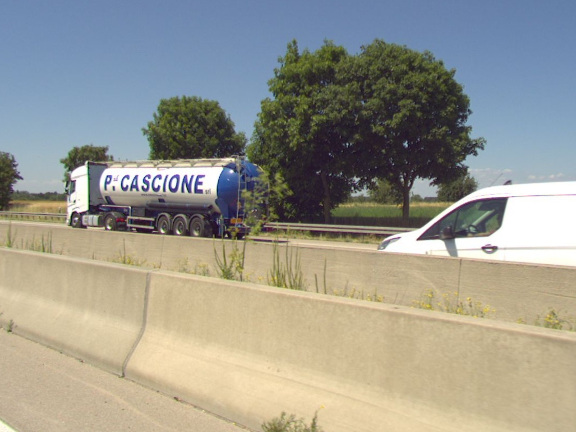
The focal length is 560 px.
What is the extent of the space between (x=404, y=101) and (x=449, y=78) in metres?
3.21

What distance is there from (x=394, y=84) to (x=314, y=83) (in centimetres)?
532

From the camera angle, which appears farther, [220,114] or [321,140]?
[220,114]

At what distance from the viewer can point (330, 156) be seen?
33570 mm

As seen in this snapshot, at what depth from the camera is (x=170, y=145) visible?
40587mm

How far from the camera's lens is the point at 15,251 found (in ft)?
38.6

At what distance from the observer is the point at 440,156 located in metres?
28.2

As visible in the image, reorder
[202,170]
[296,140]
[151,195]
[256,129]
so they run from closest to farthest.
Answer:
[202,170] → [151,195] → [296,140] → [256,129]

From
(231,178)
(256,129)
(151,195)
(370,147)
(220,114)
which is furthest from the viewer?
(220,114)

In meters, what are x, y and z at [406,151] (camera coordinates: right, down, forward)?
(6.37, -3.34, 29.46)

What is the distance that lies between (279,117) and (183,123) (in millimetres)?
10461

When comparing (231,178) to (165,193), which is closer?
(231,178)

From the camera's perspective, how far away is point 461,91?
29501mm

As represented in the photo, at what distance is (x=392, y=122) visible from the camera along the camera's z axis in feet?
90.8

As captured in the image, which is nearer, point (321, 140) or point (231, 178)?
point (231, 178)

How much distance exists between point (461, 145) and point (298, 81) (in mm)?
10360

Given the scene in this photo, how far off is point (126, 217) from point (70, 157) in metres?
27.9

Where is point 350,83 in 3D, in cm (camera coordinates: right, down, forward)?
(341, -697, 2994)

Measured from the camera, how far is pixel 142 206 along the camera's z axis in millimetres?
29191

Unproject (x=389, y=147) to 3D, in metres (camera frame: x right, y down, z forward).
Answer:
(5.72, -3.76, 30.99)

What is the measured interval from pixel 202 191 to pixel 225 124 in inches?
708

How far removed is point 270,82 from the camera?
33361mm

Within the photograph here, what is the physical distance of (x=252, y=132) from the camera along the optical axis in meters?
36.5
